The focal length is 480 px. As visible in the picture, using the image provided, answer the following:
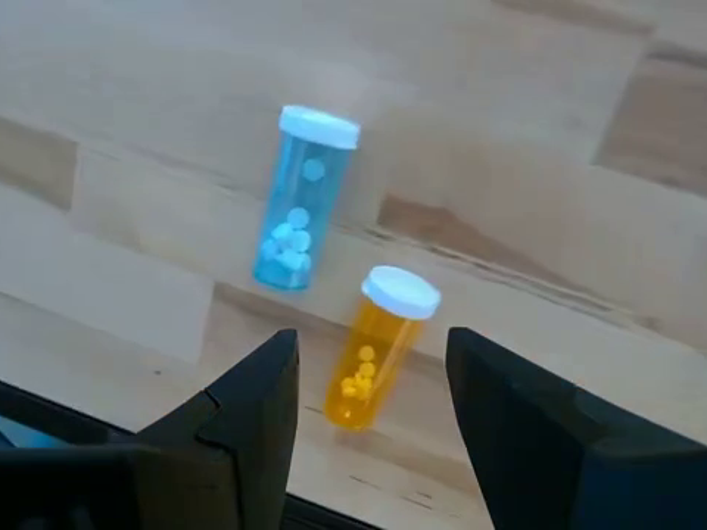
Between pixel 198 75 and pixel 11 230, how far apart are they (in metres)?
0.117

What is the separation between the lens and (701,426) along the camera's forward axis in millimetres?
186

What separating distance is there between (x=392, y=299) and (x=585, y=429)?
4.23 inches

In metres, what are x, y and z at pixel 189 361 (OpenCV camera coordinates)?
(-0.075, 0.044, 0.213)

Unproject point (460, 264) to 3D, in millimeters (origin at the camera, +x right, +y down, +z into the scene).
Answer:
(40, 0, 181)

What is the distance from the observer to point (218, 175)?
185 millimetres

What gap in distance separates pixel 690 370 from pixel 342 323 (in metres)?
0.131

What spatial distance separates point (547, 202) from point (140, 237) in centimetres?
16.1

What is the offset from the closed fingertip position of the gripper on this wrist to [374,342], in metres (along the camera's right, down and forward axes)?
(0.002, 0.012, 0.080)

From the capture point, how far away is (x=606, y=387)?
0.188m

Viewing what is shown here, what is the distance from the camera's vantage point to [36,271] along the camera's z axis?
21.3 centimetres

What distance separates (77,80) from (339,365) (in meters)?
0.155

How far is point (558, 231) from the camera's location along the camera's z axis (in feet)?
0.566

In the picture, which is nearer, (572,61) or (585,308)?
(572,61)

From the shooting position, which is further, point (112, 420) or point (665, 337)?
point (112, 420)

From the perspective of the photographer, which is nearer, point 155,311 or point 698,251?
point 698,251

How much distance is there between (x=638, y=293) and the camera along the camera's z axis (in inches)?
6.89

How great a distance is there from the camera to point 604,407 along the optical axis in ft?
0.228

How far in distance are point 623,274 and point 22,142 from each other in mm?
244

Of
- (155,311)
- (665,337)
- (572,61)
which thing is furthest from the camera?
(155,311)

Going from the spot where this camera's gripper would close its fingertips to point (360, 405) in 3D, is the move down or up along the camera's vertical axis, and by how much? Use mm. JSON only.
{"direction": "down", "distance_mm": 40}

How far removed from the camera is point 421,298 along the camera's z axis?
17.2cm

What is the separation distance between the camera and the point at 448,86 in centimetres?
16.3

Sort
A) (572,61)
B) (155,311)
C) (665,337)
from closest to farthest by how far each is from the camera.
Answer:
(572,61)
(665,337)
(155,311)

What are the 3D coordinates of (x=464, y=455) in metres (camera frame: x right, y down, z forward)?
(0.048, 0.082, 0.206)

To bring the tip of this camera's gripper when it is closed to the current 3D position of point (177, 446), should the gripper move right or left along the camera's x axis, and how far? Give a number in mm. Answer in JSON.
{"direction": "left", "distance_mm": 28}

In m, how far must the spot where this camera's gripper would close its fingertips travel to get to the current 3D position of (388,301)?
0.060
